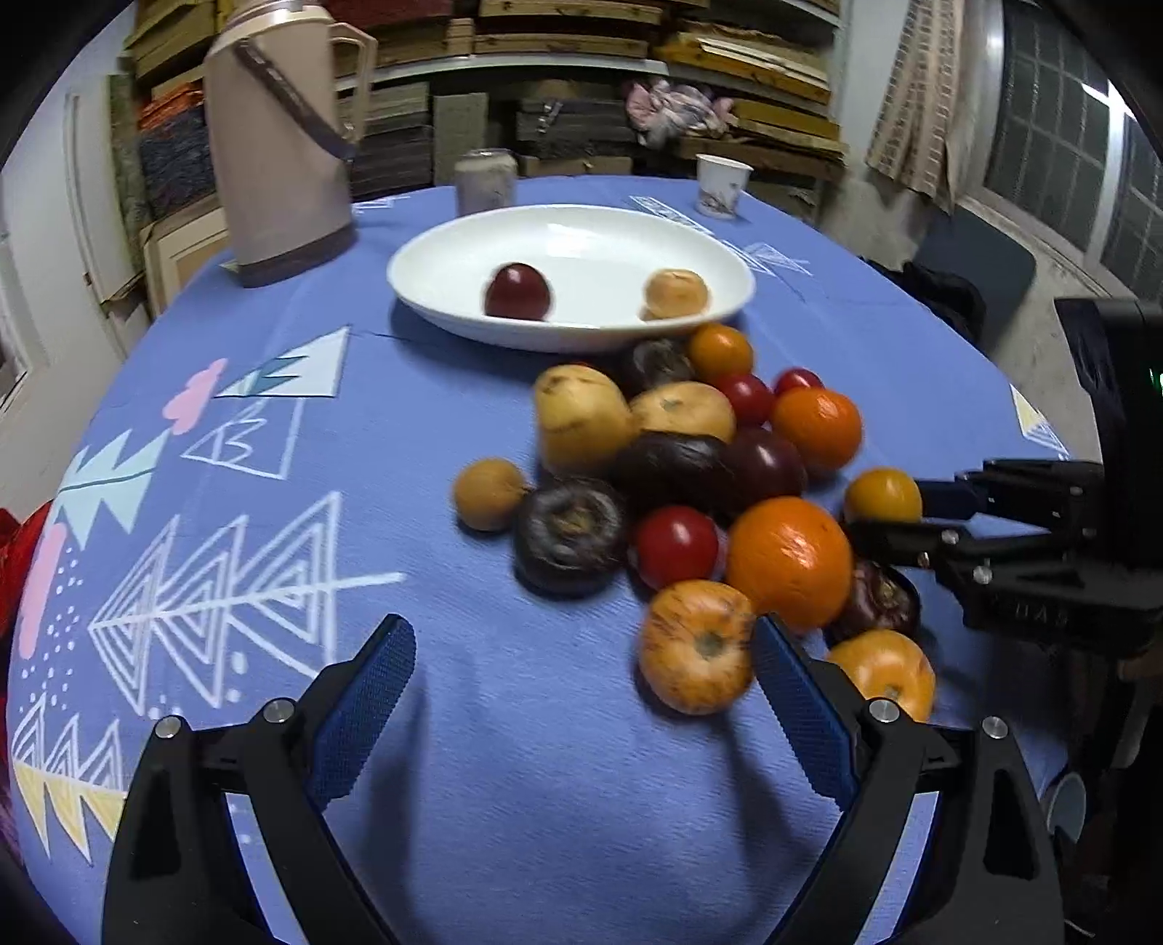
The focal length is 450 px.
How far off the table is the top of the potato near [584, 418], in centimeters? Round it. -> 4 cm.
